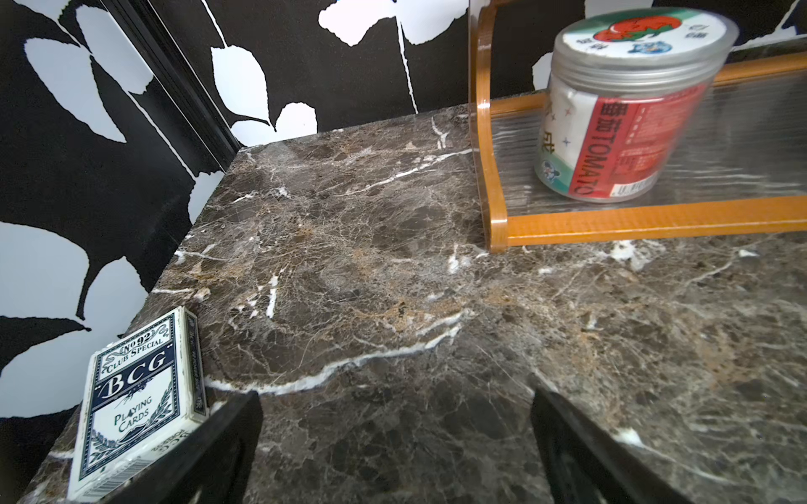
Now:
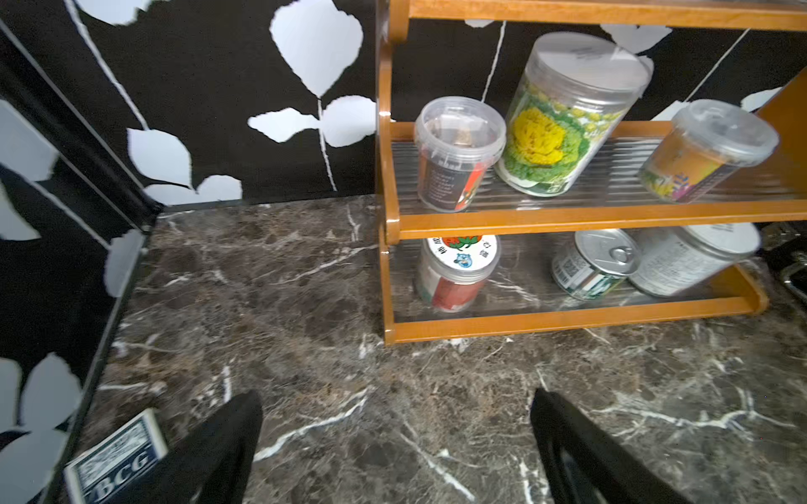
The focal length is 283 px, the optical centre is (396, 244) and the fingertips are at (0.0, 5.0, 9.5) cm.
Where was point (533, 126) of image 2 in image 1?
out of view
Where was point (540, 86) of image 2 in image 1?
out of view
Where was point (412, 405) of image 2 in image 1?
[545, 345]
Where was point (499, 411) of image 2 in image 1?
[759, 374]
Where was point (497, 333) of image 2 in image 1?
[721, 229]
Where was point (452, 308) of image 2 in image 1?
[612, 195]
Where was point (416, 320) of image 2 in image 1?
[545, 213]
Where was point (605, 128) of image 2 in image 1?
out of view
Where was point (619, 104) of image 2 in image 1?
out of view
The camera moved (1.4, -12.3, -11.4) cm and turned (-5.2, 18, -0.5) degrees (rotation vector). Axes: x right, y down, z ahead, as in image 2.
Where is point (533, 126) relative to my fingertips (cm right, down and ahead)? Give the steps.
Same point in image 1: out of view, so can't triangulate
Depth: about 23.1 cm
Right of the camera: about 11.2 cm
Down from the camera: about -9.0 cm
From the fingertips = (right, down, depth) - fingertips = (11.2, -9.0, 23.1) - (0.0, 5.0, 9.5) = (11.2, -14.0, 13.6) cm
If I closed now, would that point be between the fingertips? no
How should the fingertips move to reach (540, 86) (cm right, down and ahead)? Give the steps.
Same point in image 1: out of view, so can't triangulate
Depth: about 21.4 cm
Right of the camera: about 10.9 cm
Down from the camera: about -11.2 cm
From the fingertips = (right, down, depth) - fingertips = (10.9, -11.2, 21.4) - (0.0, 5.0, 9.5) = (10.9, -16.2, 11.9) cm
If I closed now, would that point be between the fingertips? no
